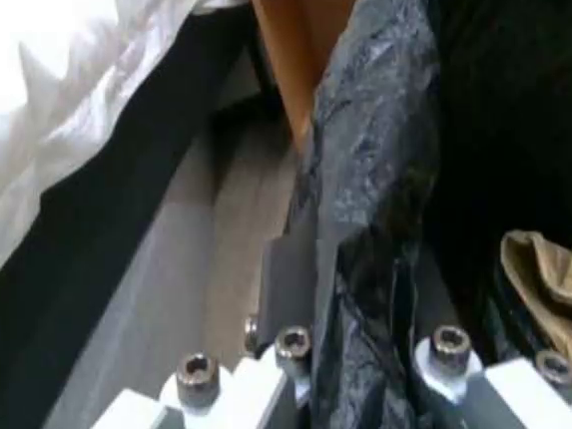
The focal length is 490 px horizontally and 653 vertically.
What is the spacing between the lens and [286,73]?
2.993 ft

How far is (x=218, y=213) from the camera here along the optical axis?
1004mm

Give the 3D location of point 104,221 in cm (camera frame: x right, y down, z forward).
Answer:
(-19.5, 0.6, 52.8)

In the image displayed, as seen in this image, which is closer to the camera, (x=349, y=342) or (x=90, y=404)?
(x=349, y=342)

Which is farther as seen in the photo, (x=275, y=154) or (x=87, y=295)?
(x=275, y=154)

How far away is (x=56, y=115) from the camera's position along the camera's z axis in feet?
1.351

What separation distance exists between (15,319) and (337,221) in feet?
1.291

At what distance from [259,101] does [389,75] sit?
3.894ft

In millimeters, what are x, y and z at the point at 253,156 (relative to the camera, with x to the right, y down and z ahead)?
(-75, -101, 1125)

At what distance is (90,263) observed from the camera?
1.644 ft

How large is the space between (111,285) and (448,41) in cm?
45.8

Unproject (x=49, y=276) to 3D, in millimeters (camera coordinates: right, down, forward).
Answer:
(-215, 43, 445)

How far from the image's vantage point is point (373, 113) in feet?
0.349

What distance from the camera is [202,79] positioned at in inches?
32.41

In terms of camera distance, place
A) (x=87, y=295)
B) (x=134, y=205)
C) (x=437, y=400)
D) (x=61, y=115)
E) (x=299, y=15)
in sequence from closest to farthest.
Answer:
(x=437, y=400) → (x=61, y=115) → (x=87, y=295) → (x=134, y=205) → (x=299, y=15)

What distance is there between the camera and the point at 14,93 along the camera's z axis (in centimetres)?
36.1

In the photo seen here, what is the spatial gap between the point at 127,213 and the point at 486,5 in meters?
0.485

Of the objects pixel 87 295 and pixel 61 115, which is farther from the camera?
pixel 87 295

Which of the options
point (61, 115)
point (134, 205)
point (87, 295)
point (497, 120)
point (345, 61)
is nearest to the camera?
point (345, 61)

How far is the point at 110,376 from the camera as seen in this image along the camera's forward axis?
47.2cm

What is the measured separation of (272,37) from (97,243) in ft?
1.559

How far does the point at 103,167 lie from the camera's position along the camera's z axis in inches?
20.80
